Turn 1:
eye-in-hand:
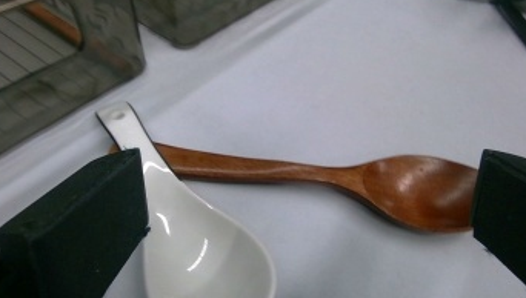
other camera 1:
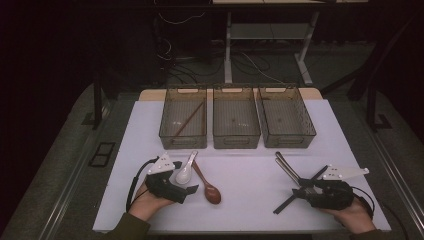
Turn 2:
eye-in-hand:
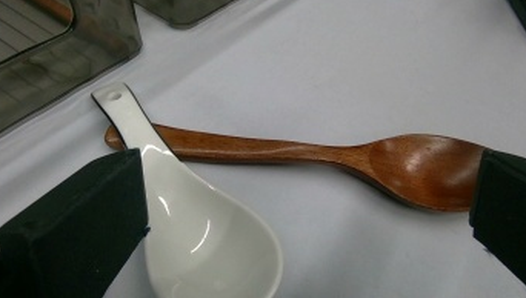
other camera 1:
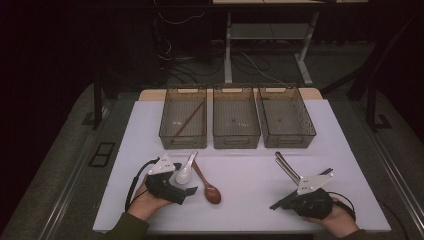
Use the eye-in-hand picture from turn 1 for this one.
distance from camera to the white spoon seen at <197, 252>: 0.132 meters
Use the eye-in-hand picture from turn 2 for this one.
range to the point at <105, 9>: 0.161 meters
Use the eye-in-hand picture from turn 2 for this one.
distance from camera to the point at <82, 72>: 0.171 meters
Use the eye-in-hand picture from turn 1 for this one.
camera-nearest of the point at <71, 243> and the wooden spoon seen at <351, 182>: The point at <71, 243>
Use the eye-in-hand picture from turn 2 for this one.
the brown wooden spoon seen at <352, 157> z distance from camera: 0.151 meters
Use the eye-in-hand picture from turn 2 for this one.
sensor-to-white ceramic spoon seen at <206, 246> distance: 0.124 meters
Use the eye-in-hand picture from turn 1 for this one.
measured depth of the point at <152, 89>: 0.196 meters
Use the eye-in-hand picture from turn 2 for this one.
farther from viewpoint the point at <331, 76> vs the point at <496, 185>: The point at <331, 76>
